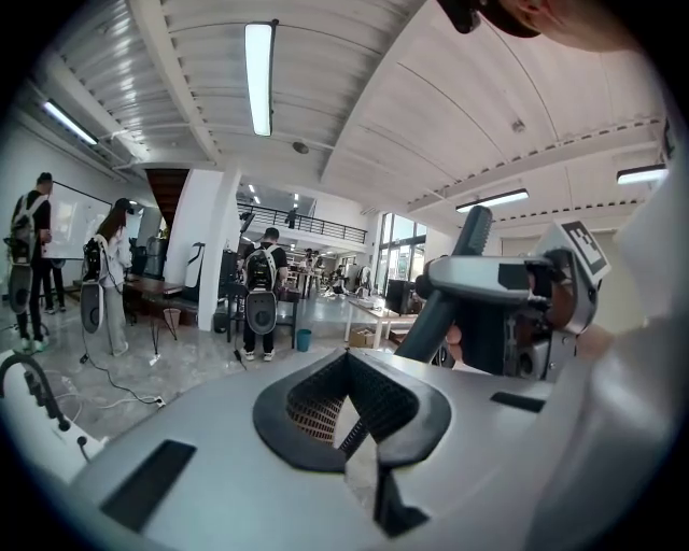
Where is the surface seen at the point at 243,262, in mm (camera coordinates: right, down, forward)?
(-1048, -89, 1550)

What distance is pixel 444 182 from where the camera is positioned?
219.6 centimetres

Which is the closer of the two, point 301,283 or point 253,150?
point 253,150

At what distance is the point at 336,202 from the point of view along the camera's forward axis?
16.943ft

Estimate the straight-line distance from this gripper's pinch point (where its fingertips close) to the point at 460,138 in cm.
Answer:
233.6

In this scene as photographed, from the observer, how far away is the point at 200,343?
5.365 ft

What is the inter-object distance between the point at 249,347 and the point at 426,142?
3236mm

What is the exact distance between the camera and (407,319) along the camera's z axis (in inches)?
79.62

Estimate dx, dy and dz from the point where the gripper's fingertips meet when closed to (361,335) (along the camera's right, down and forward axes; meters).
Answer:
(0.264, 0.971, 2.348)

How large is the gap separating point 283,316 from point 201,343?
1.263 m

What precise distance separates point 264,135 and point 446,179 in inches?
101.14

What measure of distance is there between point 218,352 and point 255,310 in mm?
882

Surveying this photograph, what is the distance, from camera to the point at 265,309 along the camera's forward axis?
1578mm

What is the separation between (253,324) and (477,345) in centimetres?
184.4

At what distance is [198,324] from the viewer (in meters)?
1.970

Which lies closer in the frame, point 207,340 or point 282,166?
point 207,340

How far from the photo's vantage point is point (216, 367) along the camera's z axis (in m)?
1.330

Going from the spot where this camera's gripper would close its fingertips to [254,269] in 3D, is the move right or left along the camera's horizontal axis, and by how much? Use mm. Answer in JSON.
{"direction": "left", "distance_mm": 917}

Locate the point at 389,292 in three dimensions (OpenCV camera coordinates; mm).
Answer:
(653, 313, 2290)

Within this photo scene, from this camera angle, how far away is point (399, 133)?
1.503m

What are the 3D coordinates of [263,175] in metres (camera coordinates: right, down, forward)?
(-1.328, -1.560, 2.301)

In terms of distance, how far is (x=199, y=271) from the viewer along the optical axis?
231.5 cm

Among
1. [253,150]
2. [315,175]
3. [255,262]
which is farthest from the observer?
[315,175]

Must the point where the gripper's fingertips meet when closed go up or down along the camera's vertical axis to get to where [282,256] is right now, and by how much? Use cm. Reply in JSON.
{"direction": "up", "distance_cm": 21.2}

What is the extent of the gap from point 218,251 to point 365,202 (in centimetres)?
270.7

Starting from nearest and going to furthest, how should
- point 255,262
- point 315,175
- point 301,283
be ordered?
point 255,262, point 315,175, point 301,283

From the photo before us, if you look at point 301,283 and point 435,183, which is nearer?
point 435,183
